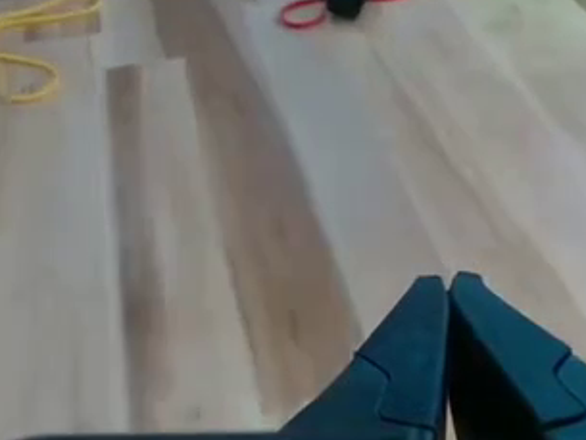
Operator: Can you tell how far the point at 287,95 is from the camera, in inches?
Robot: 14 in.
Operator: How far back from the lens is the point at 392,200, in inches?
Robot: 11 in.
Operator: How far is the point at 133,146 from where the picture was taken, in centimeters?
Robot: 33 cm.
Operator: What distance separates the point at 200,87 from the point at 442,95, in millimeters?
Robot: 135 mm.
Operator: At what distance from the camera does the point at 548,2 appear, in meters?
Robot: 0.40 m.
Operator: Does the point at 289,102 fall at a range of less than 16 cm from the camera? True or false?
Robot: False.
